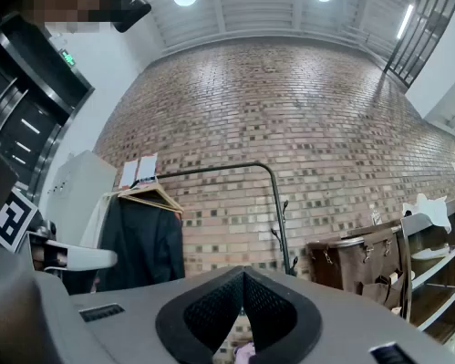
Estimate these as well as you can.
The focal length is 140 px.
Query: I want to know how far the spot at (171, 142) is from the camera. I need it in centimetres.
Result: 132.7
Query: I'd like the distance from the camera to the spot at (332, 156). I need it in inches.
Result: 37.7
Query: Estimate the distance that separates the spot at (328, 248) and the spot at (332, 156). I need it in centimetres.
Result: 84.9
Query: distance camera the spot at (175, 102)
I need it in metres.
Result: 1.633
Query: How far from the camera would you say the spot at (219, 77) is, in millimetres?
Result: 1719
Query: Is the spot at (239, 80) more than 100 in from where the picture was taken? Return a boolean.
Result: False
